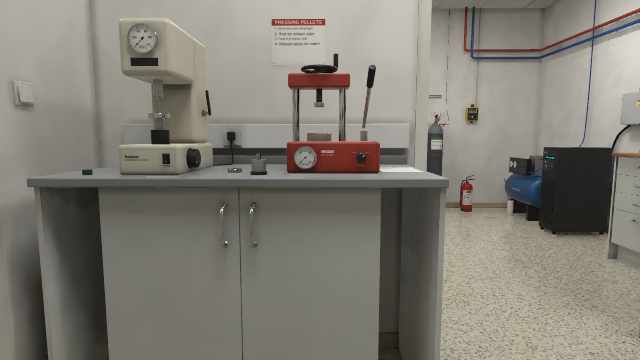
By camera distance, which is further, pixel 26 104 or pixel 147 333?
pixel 26 104

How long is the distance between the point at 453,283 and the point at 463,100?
3479 mm

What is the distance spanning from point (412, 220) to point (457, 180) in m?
4.293

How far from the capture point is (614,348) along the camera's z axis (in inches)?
73.27

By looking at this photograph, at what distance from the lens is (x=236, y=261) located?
1.229m

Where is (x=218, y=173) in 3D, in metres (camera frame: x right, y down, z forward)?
(-0.351, -0.023, 1.320)

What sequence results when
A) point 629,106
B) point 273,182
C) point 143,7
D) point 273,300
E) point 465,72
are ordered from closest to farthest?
point 273,182
point 273,300
point 143,7
point 629,106
point 465,72

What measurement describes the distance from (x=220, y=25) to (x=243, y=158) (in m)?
0.604

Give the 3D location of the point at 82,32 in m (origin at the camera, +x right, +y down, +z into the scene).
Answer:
(-1.038, -0.644, 1.665)

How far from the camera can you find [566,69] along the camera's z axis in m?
4.789

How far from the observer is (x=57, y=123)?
4.959ft

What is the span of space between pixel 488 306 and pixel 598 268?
4.418ft

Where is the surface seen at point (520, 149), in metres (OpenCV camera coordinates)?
(2.882, -0.438, 5.479)

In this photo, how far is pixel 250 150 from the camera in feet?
5.819

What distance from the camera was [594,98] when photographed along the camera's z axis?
4287mm

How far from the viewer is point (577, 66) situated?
15.022ft

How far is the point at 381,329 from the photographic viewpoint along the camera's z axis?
186.0cm

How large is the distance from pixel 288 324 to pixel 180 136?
31.11 inches

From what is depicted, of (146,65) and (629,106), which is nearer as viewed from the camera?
(146,65)

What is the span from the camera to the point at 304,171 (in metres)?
1.309

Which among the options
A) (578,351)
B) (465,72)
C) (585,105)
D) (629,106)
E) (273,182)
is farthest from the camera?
(465,72)

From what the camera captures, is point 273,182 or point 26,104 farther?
point 26,104

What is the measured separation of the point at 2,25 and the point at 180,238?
91.8cm
